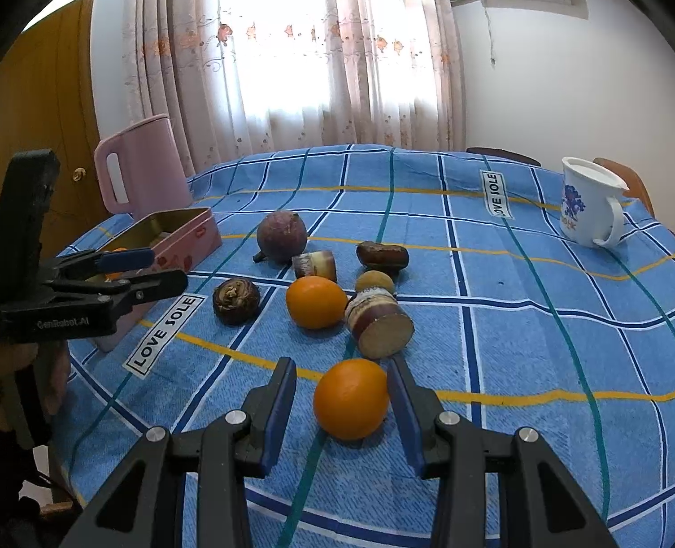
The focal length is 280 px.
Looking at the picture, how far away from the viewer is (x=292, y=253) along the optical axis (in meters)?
0.247

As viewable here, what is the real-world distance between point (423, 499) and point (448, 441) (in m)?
0.054

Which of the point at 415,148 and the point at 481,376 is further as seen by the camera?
the point at 415,148

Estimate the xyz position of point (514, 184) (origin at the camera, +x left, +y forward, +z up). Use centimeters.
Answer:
(-25.8, 33.0, 13.7)

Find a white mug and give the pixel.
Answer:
(590, 202)

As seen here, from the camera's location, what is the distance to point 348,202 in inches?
14.69

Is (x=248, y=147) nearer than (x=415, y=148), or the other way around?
(x=248, y=147)

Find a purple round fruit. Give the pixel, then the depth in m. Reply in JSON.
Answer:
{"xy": [281, 235], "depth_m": 0.235}

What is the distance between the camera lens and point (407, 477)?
94mm

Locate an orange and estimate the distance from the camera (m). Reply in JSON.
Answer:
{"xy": [350, 398], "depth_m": 0.104}

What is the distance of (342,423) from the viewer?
10.3 centimetres

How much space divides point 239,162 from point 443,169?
0.394 metres

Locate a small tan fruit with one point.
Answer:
(375, 281)

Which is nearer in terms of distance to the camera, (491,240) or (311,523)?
(311,523)

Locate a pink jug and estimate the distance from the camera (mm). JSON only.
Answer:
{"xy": [141, 163], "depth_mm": 403}

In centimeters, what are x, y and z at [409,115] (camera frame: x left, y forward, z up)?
(-49.9, 166.0, 112.2)

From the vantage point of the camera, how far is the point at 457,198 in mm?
352

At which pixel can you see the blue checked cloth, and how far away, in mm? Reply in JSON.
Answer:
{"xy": [537, 343], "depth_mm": 138}

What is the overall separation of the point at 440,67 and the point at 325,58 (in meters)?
1.081

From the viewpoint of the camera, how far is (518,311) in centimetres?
16.5

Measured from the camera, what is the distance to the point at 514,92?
156.3 cm

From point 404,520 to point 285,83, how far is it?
1474 mm

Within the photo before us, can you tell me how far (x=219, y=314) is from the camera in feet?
0.622
